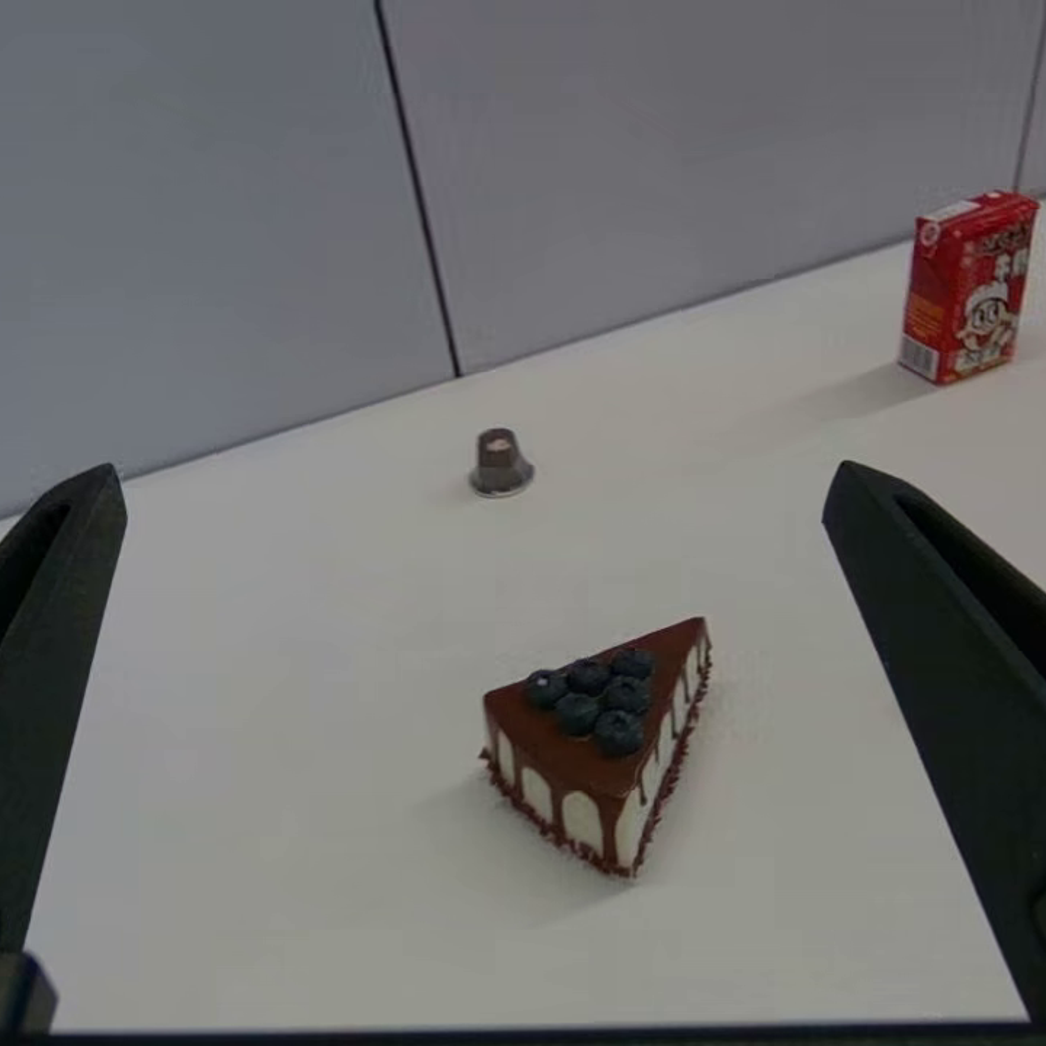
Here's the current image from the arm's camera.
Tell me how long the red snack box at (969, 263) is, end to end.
9.5 cm
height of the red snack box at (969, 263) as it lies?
8.6 cm
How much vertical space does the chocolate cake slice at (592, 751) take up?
5.0 cm
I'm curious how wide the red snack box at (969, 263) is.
5.9 cm
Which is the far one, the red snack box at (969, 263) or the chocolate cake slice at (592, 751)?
the red snack box
